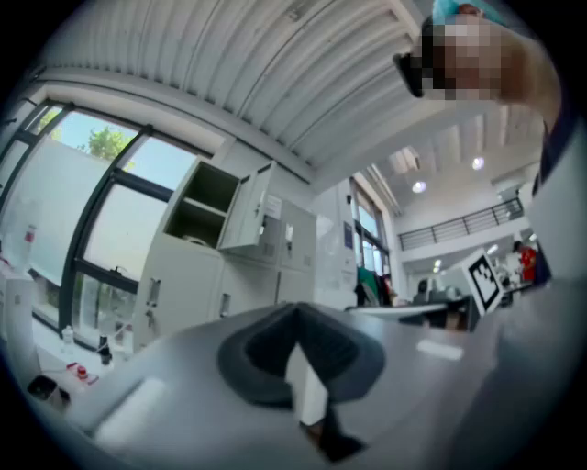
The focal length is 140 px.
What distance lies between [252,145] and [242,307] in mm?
1596

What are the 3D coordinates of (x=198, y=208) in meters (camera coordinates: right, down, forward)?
(-0.492, -0.135, 0.620)

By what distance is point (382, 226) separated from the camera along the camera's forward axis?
16.422 ft

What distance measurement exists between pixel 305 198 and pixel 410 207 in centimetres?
582.2

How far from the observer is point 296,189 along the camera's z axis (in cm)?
169.2

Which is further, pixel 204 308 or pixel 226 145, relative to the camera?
pixel 226 145

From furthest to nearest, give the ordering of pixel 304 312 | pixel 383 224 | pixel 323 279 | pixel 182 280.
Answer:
pixel 383 224, pixel 323 279, pixel 182 280, pixel 304 312

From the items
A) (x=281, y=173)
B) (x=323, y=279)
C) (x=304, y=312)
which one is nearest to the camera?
(x=304, y=312)

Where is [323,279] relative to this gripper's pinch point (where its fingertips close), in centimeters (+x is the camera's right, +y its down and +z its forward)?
(23.4, 32.1, 100.6)

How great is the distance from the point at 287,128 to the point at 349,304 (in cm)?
190.2

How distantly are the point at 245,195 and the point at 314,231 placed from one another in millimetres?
560

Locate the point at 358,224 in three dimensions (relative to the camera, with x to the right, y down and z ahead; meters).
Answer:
(1.574, -0.262, 3.235)

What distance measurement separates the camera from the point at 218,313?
0.494 metres

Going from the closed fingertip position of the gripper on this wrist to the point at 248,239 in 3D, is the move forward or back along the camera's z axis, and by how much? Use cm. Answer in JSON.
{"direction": "forward", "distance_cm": 35.9}

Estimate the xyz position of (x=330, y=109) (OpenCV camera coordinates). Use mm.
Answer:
(372, -1294, 1110)

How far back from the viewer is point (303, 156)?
5.634ft

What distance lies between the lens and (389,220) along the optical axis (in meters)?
4.954

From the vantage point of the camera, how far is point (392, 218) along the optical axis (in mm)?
5223

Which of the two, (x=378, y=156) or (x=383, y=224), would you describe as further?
(x=383, y=224)

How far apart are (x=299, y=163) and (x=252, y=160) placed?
64.0 cm

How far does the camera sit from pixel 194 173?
22.91 inches

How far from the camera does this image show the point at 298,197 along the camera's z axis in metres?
1.670

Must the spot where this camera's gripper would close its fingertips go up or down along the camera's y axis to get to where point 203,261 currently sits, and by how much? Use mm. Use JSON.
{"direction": "down", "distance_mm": 56}

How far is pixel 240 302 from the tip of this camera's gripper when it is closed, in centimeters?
57.9

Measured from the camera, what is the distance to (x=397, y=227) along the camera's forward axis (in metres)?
5.202

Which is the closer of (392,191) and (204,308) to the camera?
(204,308)

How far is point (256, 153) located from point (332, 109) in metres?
0.952
